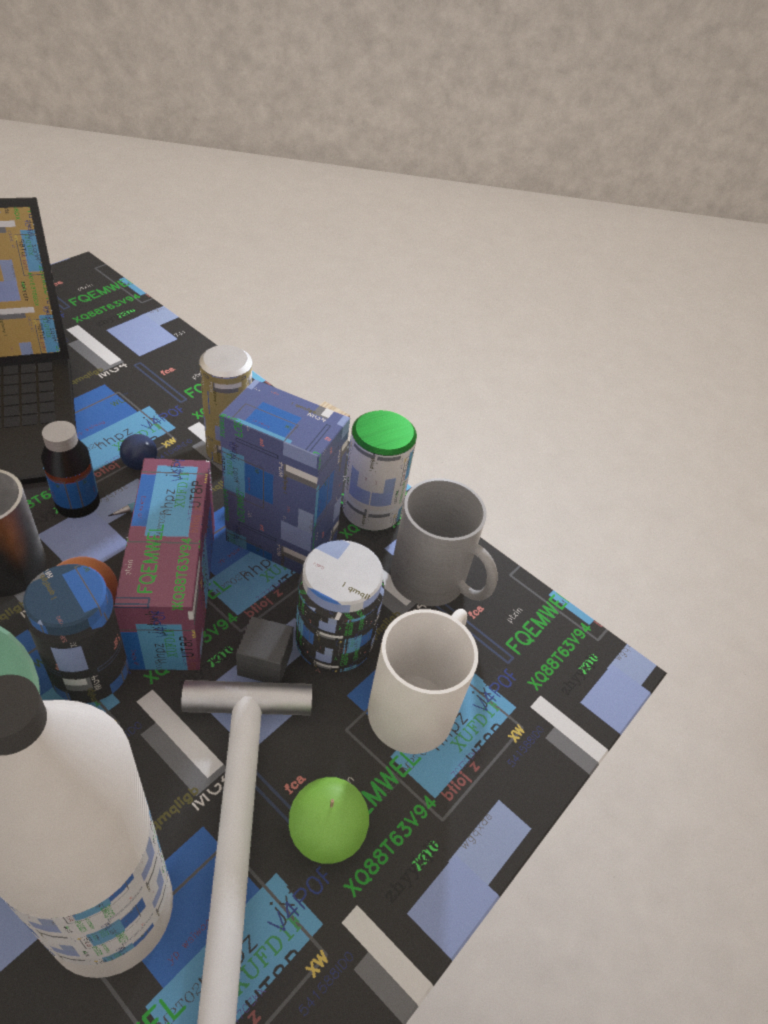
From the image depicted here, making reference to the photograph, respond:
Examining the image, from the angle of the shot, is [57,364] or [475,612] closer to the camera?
[475,612]

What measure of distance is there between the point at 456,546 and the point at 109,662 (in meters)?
0.316

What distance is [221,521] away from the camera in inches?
31.65

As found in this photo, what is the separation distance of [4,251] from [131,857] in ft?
2.351

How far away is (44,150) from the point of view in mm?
2861

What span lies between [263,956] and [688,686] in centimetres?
129.3

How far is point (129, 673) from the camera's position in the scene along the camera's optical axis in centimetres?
67.4

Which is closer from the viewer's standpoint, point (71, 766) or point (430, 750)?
point (71, 766)

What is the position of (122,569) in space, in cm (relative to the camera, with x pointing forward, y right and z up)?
(62.6, -21.7, -4.8)

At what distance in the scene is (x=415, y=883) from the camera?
585 mm

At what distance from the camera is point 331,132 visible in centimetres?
298.5

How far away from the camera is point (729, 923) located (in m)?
1.292

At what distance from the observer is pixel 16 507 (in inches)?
25.80

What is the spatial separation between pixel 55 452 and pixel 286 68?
8.667 ft

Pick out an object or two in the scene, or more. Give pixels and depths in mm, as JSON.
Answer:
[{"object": "block", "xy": [264, 650], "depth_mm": 660}, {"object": "ball", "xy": [137, 450], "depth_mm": 811}]

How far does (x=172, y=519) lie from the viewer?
668mm

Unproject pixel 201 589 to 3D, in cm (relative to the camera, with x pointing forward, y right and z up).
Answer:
(67.9, -16.5, -7.0)

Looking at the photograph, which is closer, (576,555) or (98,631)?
(98,631)
